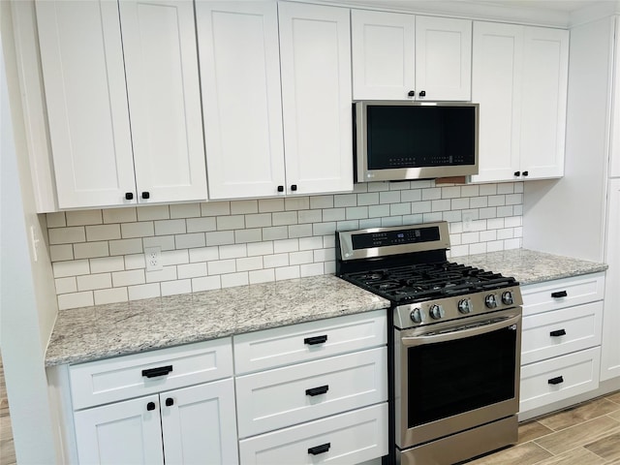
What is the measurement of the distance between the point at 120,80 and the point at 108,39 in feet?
0.55

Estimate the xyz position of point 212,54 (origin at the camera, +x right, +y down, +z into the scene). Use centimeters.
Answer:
(-44, -80, 211)

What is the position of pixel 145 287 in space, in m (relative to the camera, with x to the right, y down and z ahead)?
(-0.85, 0.28, 2.41)

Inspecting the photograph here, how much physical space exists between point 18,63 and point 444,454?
103 inches

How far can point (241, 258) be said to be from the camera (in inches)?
102

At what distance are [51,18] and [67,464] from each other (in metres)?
1.75

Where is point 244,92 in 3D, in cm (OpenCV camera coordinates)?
(-31, -66, 219)

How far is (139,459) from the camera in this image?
74.2 inches

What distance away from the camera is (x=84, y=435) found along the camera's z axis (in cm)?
180

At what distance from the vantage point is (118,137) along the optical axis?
201 centimetres

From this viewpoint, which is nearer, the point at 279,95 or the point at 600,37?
the point at 279,95

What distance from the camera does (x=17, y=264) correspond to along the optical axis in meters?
1.62

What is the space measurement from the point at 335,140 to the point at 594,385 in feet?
7.50

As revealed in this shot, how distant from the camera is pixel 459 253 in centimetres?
319

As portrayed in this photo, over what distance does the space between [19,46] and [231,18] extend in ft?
2.84

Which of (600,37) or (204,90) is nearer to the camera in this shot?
(204,90)

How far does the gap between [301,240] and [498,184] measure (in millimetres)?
1513

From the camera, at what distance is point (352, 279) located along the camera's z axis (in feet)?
8.54

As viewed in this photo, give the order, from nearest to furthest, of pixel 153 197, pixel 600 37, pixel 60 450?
1. pixel 60 450
2. pixel 153 197
3. pixel 600 37

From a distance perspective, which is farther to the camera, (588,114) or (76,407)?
(588,114)

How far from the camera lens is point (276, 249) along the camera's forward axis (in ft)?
8.73

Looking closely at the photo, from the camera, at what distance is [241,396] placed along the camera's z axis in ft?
6.65

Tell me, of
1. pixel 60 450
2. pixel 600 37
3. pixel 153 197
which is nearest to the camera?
pixel 60 450
